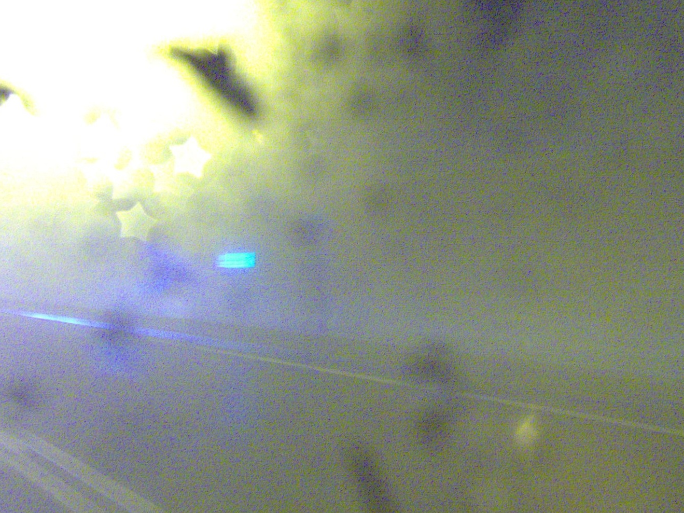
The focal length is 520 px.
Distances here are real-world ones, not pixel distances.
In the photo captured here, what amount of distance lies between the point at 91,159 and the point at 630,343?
1370cm

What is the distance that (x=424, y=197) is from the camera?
779 centimetres

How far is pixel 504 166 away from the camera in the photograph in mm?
6913

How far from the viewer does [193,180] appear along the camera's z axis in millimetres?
11696

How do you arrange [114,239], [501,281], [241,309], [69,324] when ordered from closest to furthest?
1. [501,281]
2. [241,309]
3. [69,324]
4. [114,239]

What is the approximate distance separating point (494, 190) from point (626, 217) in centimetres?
166

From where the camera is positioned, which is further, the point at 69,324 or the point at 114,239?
the point at 114,239

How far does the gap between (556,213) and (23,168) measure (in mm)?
17181

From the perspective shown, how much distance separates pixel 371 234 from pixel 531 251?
268 centimetres

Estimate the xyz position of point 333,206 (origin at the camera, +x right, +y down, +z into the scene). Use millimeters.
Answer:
(-143, -839, 8967)

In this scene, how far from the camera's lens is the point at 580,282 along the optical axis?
20.6ft

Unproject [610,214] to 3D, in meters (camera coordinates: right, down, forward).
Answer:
(3.18, -0.48, 6.11)

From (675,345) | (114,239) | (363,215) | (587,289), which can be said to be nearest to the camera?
(675,345)

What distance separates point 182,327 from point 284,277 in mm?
3509

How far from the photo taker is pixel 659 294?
225 inches

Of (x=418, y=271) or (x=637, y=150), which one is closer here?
(x=637, y=150)

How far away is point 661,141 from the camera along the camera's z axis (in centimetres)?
575

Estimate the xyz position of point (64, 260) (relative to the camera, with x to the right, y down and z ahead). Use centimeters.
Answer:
(-873, 11, 1638)

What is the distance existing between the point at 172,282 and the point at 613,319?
31.4 ft

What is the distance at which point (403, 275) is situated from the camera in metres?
8.01

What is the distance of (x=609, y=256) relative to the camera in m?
6.10

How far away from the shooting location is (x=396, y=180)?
8040 millimetres

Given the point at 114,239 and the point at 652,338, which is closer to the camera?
the point at 652,338
